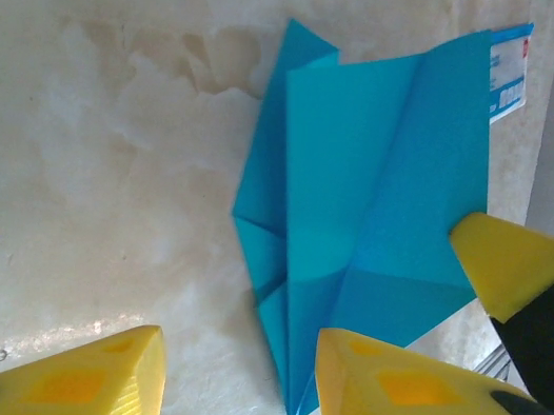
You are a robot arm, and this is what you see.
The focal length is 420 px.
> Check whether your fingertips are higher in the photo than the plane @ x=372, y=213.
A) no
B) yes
A
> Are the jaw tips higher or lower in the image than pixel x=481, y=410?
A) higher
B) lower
A
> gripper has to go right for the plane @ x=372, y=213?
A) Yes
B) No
A
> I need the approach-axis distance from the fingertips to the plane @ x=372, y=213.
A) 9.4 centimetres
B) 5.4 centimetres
A
